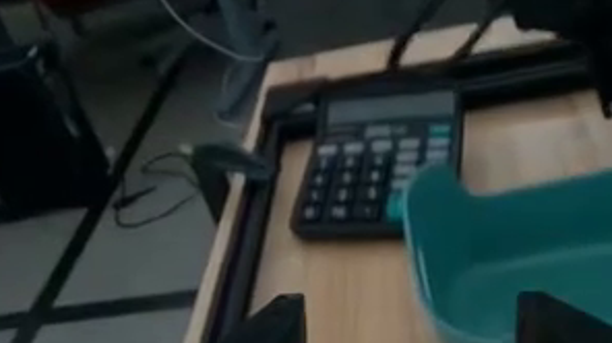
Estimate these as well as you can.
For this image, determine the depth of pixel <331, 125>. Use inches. Approx. 21.3in.
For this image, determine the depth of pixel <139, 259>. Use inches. Approx. 77.2in.
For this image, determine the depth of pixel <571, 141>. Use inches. Approx. 19.4in.
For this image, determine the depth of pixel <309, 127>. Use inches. Approx. 22.9in.
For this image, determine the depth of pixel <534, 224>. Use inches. Approx. 15.1in.
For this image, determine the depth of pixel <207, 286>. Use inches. Approx. 17.6in.
